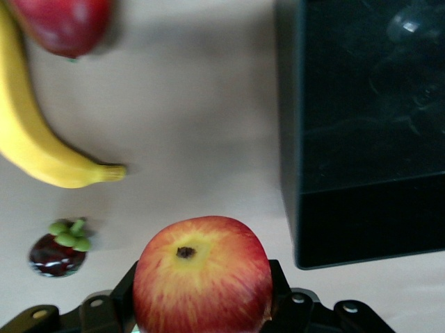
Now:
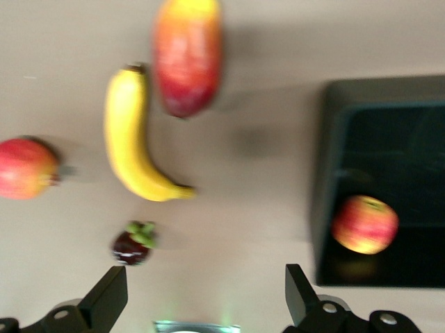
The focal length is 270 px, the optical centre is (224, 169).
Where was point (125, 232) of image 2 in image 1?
[48, 235]
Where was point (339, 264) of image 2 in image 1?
[321, 238]
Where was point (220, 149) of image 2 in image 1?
[146, 106]
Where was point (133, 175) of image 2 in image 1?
[27, 155]
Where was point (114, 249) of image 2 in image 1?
[31, 260]
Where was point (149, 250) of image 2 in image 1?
[83, 253]
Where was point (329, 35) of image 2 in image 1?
out of view
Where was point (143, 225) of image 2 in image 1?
[72, 224]
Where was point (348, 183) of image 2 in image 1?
[320, 134]
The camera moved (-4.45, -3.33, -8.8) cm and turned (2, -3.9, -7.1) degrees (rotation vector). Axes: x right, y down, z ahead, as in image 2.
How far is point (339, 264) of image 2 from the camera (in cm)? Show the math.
Match in image 1: (321, 238)
Lens distortion: small
Without the rotation = (321, 238) rotated by (-2, 3.9, 7.1) degrees = (333, 263)
Shift in x = 333 - 339 = -6 px, too small to triangulate
Estimated depth: about 36.4 cm
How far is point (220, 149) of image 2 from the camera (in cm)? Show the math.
Match in image 1: (146, 106)
Lens distortion: small
Without the rotation = (146, 106) rotated by (-2, 3.9, 7.1) degrees = (174, 109)
Shift in x = 174 - 220 = -46 px
Pixels from centre = 174 - 224 = -50 px
Depth = (focal length * move right - pixels from centre * move ahead) / shift = (270 * (-4.45) - (-50) * (-8.8)) / (-46) = (-1201.5 - 440) / (-46) = -1641.5 / (-46) = 35.7 cm
